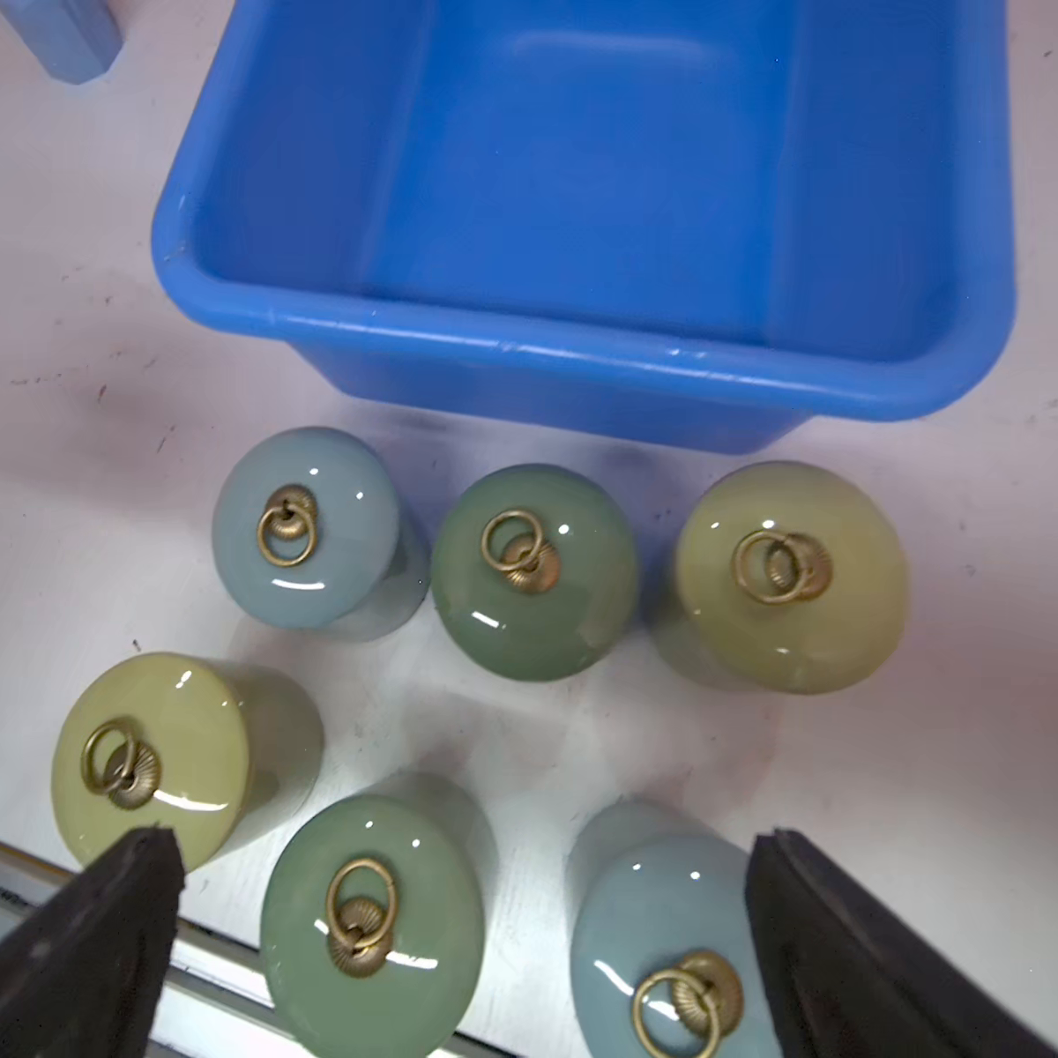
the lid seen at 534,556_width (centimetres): 7.9
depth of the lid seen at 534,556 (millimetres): 218
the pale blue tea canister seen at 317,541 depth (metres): 0.234
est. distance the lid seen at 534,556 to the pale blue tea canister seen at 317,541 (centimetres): 8.6
